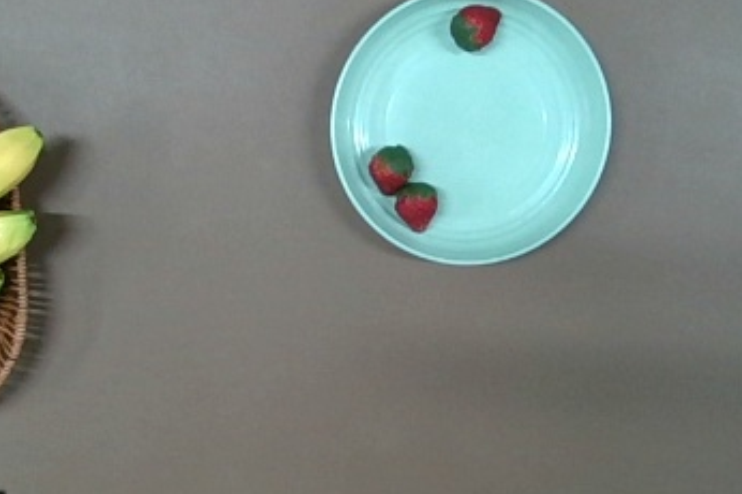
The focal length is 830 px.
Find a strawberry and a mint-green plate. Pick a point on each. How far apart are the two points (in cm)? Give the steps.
Strawberry: pixel (475, 24), depth ≈ 57.9 cm
Mint-green plate: pixel (502, 125), depth ≈ 61.1 cm
Offset in the image plane ≈ 7.1 cm
Depth offset = 61.1 - 57.9 = 3.2 cm
Straight-line distance = sqrt(offset in the image plane^2 + depth offset^2) = sqrt(7.1^2 + 3.2^2) = 7.8 cm
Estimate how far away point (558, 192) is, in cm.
60.7
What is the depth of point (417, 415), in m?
0.65
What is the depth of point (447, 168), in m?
0.62
